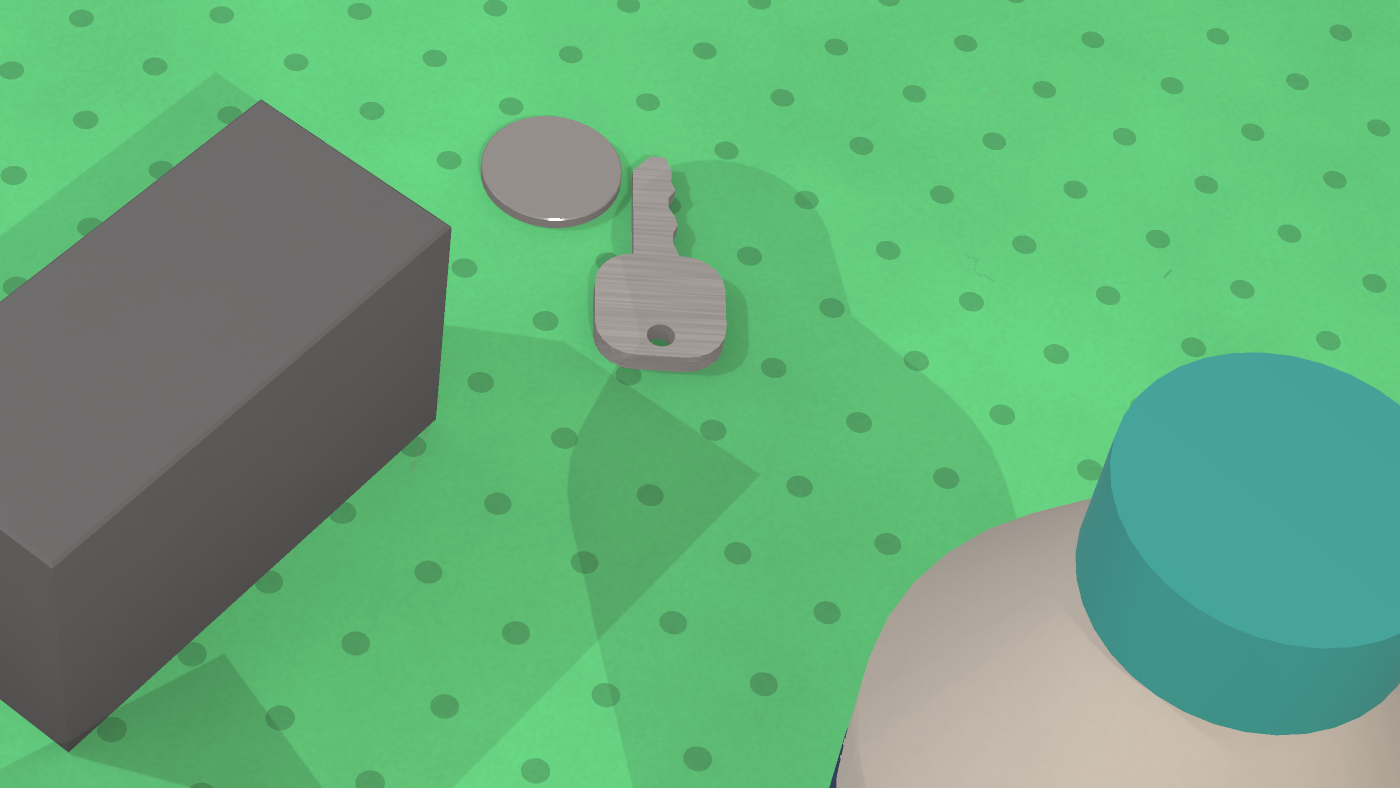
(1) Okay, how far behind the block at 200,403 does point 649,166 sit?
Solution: My estimate is 84 millimetres.
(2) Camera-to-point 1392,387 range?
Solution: Maybe 432 millimetres.
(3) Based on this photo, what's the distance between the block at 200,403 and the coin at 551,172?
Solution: Just about 96 millimetres.
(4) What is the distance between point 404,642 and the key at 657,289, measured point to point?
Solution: ~68 millimetres
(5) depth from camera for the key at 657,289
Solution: I'd estimate 423 millimetres.
